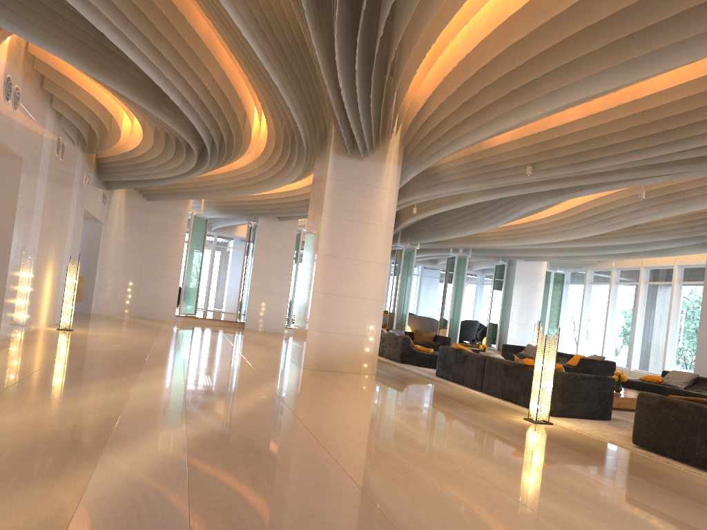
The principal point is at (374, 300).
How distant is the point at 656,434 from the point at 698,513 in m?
2.04

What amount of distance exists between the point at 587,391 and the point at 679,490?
10.6 ft

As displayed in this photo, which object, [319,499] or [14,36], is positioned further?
[14,36]

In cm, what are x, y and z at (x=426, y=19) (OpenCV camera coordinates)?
(50, -270, 589)

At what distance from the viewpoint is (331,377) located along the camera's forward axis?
9.23 m

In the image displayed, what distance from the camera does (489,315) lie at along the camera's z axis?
23.0 metres

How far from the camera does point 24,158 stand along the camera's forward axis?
8.72 metres

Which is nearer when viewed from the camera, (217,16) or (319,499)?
(319,499)

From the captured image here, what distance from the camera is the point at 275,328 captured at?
19334 mm

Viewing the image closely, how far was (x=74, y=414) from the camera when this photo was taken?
470 centimetres

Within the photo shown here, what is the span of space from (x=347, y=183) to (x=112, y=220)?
1087cm

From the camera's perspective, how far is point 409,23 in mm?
6983

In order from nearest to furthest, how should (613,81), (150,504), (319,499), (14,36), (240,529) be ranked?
(240,529) < (150,504) < (319,499) < (613,81) < (14,36)

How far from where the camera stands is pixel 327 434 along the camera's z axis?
511cm

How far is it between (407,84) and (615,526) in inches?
238

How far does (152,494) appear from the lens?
10.3ft

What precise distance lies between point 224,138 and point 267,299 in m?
9.23

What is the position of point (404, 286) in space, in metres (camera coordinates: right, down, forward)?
(1.06, -0.48, 21.47)

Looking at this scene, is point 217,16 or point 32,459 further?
point 217,16

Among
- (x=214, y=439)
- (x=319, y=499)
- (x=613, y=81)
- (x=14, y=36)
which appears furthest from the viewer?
(x=14, y=36)

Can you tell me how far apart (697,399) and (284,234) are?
15.1 metres

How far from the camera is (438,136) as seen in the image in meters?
8.85

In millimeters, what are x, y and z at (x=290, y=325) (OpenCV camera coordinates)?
(-2726, 810, 19781)
